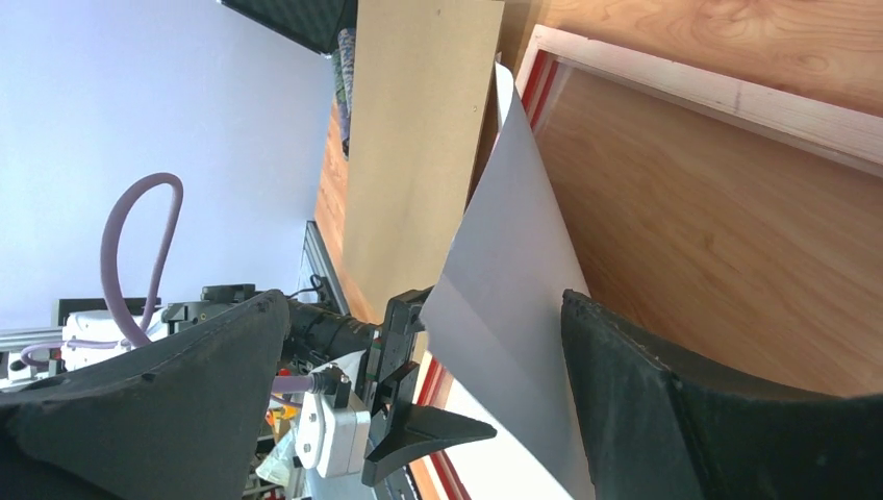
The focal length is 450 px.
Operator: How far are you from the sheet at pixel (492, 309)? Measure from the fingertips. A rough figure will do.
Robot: Approximately 3 cm.
